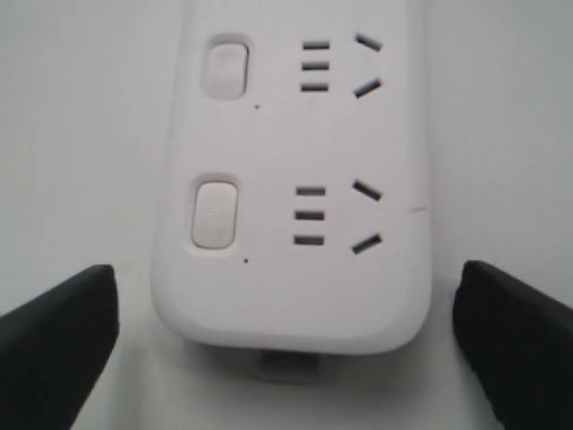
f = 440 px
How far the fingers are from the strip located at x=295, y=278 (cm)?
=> Distance is 1.5 cm.
